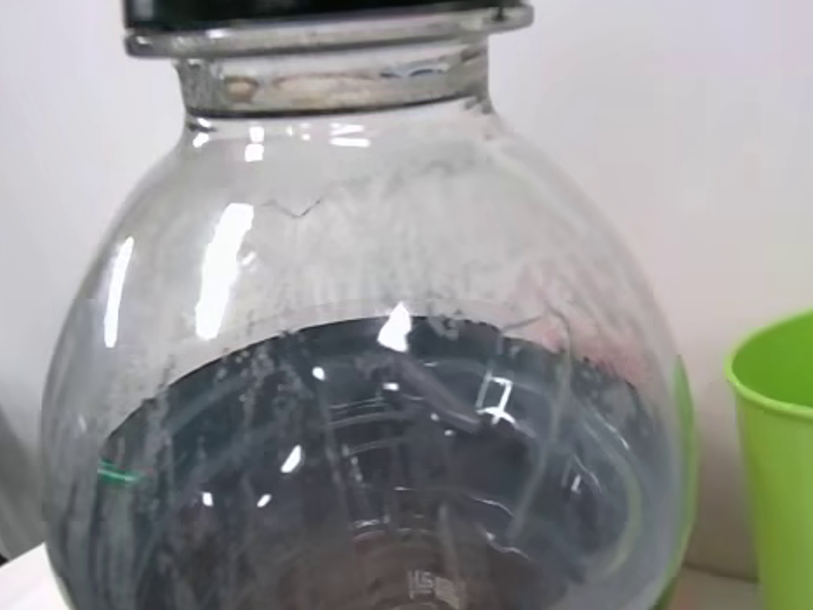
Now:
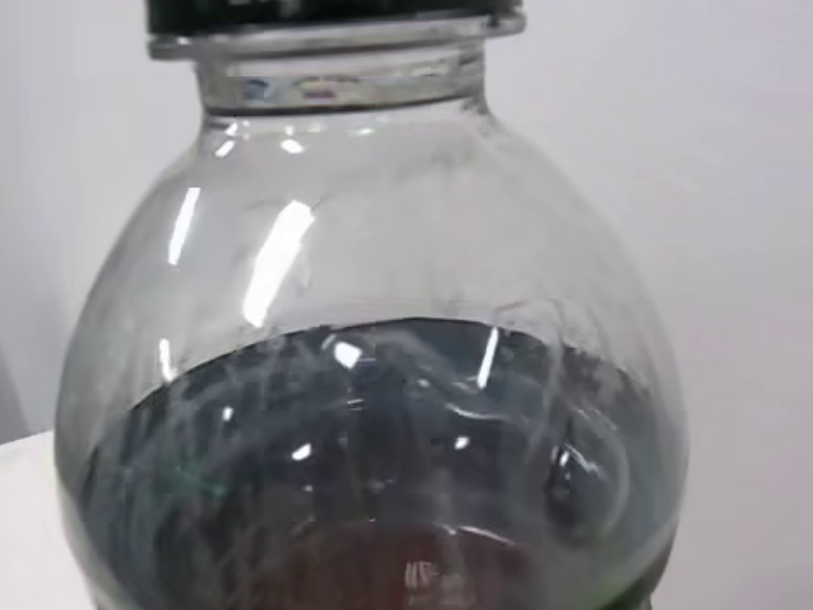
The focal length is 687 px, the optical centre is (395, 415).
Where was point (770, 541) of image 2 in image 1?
[617, 234]
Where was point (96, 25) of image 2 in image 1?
[149, 154]
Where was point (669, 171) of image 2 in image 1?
[503, 79]
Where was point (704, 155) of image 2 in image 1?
[514, 65]
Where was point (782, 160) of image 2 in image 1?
[544, 52]
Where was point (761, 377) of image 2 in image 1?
[578, 154]
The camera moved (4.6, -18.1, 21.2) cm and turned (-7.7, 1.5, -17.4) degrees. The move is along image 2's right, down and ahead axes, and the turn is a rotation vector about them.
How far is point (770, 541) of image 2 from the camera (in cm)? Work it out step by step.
Same point in image 1: (617, 234)
Lens distortion: small
Without the rotation = (617, 234) rotated by (7.7, -1.5, 17.4) degrees = (665, 211)
Parallax in y = 211 - 541 = -330 px
Pixels from centre = 211 - 415 = -204 px
Depth = (focal length * move down - pixels from centre * move ahead) / parallax = (687 * (-18.1) - (-204) * 21.2) / (-330) = (-12434.7 - (-4324.8)) / (-330) = -8109.9 / (-330) = 24.6 cm
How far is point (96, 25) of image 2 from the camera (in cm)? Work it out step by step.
Same point in image 1: (149, 154)
Lens distortion: small
Without the rotation = (149, 154) rotated by (7.7, -1.5, 17.4) degrees = (222, -31)
Parallax in x = 222 - 96 = 126 px
Pixels from centre = 222 - 395 = -173 px
Depth = (focal length * move right - pixels from centre * move ahead) / parallax = (687 * 4.6 - (-173) * 21.2) / 126 = (3160.2 - (-3667.6)) / 126 = 6827.8 / 126 = 54.2 cm
